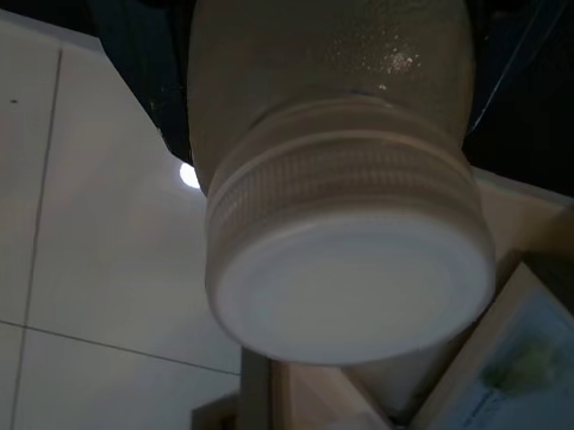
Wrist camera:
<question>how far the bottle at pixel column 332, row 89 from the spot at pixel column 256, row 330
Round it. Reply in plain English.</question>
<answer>It's about 4 centimetres.</answer>
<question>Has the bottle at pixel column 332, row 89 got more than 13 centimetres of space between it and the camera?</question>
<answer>No.</answer>
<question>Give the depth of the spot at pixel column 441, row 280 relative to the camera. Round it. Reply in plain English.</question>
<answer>7 centimetres, roughly.</answer>
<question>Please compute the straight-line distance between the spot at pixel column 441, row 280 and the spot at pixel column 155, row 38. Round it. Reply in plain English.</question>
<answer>About 5 centimetres.</answer>
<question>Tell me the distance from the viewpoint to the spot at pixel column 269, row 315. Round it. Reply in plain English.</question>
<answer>7 centimetres.</answer>
